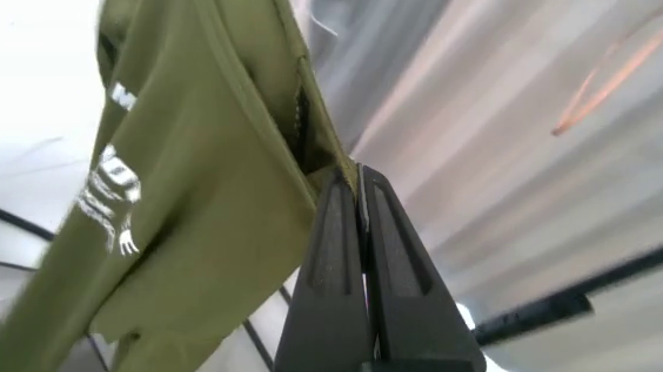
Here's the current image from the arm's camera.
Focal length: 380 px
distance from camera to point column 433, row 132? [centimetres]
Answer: The estimated depth of point column 433, row 132 from the camera is 125.5 centimetres.
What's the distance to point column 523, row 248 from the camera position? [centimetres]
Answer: The estimated depth of point column 523, row 248 from the camera is 110.9 centimetres.
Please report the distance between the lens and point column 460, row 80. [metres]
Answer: From the lens, point column 460, row 80 is about 1.153 metres away.
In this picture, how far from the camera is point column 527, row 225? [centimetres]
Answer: The depth of point column 527, row 225 is 110.1 centimetres.
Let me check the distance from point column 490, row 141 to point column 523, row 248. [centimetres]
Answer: Between point column 490, row 141 and point column 523, row 248, the distance is 32.5 centimetres.
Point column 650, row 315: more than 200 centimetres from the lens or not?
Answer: No
